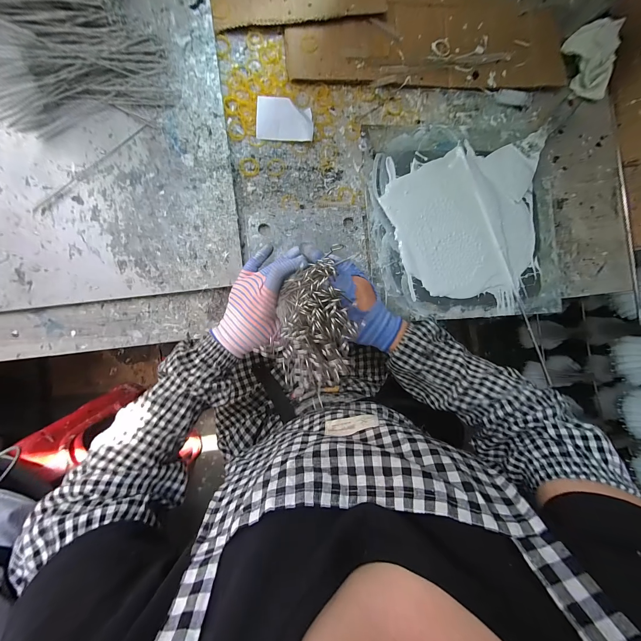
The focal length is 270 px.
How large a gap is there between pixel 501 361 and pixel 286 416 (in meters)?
1.141

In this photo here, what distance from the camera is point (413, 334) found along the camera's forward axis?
36.5 centimetres

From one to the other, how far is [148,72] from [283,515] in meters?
0.603

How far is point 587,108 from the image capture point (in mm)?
498

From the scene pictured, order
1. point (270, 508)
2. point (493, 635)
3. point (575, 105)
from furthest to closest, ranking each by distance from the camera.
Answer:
point (575, 105) → point (270, 508) → point (493, 635)

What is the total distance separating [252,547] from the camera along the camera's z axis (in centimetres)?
19.6

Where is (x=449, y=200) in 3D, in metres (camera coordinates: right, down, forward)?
(0.223, -0.208, 0.472)

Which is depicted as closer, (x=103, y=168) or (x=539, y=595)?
(x=539, y=595)

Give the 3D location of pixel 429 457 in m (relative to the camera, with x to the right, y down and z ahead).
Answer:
(0.098, 0.123, 0.246)

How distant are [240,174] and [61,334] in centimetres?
36.7

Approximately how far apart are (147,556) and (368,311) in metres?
0.333

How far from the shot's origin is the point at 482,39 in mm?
471

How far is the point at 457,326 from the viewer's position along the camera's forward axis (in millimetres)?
1192

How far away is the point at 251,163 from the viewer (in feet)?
1.459

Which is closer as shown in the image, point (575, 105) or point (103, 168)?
point (103, 168)

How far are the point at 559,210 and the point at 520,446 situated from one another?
1.462 feet

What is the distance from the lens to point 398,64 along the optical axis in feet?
1.499

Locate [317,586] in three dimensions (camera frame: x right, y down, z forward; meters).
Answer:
(-0.002, 0.167, 0.171)

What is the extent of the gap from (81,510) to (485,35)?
871 millimetres

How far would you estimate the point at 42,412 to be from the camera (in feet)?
3.220

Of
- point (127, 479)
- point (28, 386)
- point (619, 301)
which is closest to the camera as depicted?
point (127, 479)

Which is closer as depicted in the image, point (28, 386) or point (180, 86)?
point (180, 86)

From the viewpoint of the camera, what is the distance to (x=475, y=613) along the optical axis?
0.502 feet
